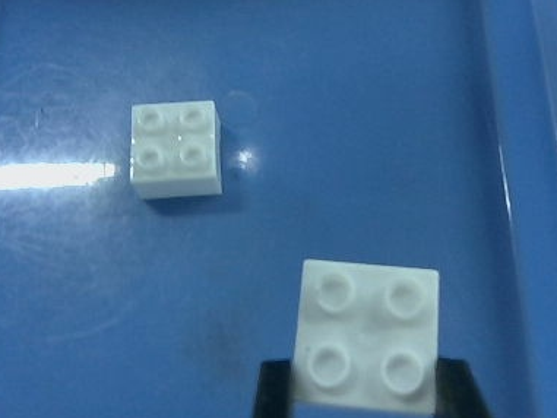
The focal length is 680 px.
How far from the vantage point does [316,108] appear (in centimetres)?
27.8

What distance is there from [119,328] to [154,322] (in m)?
0.013

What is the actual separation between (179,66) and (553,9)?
0.510 ft

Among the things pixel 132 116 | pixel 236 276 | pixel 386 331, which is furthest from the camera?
pixel 132 116

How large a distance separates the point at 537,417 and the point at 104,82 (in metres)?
0.213

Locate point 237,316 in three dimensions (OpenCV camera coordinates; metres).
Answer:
(-0.015, 0.039, 0.253)

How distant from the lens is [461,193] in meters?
0.264

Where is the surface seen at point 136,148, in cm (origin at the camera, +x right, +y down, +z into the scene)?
(-5.3, -2.3, 25.4)

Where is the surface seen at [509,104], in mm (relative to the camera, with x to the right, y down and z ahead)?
(95, -43, 270)

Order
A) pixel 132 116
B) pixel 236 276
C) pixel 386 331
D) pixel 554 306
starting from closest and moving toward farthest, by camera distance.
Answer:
pixel 386 331
pixel 554 306
pixel 236 276
pixel 132 116

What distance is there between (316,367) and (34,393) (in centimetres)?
13.8

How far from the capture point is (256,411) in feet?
0.439

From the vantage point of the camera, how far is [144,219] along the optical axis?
26.7cm

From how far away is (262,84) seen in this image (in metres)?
0.283

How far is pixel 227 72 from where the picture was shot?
0.938ft

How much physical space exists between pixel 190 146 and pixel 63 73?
77mm

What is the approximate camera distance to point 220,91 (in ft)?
0.929

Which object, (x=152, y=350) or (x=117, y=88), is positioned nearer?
(x=152, y=350)

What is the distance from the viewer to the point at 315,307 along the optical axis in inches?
6.18

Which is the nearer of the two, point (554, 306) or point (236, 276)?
point (554, 306)

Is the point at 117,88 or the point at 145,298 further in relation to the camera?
the point at 117,88

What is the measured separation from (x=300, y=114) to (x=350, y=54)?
3.6cm

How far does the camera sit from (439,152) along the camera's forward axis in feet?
0.884
